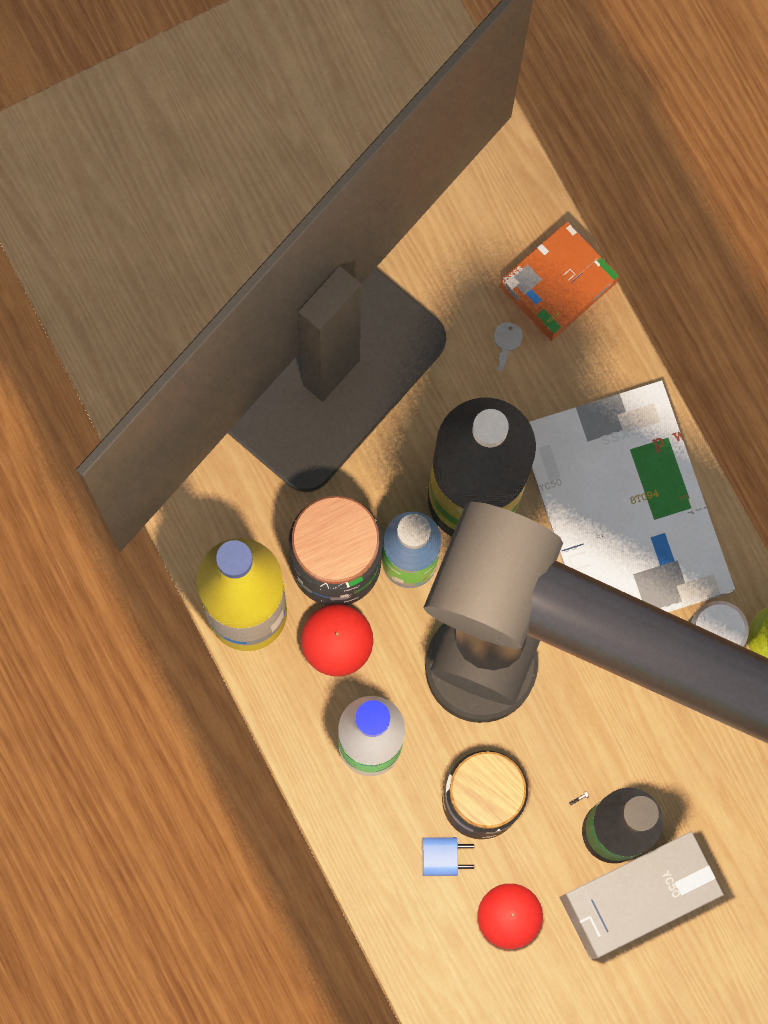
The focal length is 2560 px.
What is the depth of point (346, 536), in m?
2.338
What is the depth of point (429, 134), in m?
2.166
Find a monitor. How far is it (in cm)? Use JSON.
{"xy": [317, 309], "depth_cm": 222.4}
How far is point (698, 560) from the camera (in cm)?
245.7
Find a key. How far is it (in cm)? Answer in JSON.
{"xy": [507, 340], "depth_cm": 250.7}
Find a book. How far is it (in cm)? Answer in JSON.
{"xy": [629, 499], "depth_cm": 246.7}
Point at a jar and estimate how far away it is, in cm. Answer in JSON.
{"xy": [335, 550], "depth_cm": 233.5}
